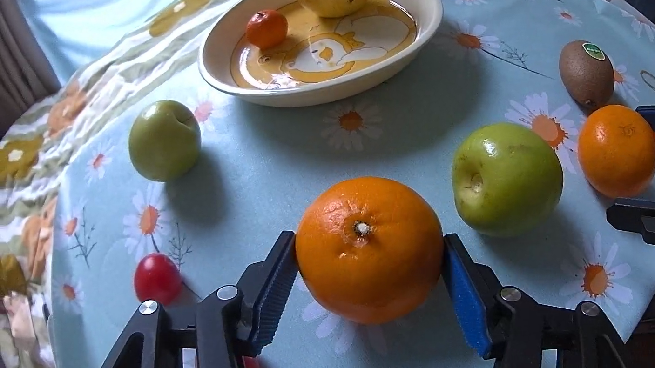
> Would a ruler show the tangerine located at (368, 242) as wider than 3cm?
yep
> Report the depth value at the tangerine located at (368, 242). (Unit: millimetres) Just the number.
92
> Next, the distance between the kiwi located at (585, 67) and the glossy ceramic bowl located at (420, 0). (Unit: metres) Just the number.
0.145
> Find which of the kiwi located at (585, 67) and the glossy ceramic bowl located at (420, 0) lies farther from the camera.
glossy ceramic bowl
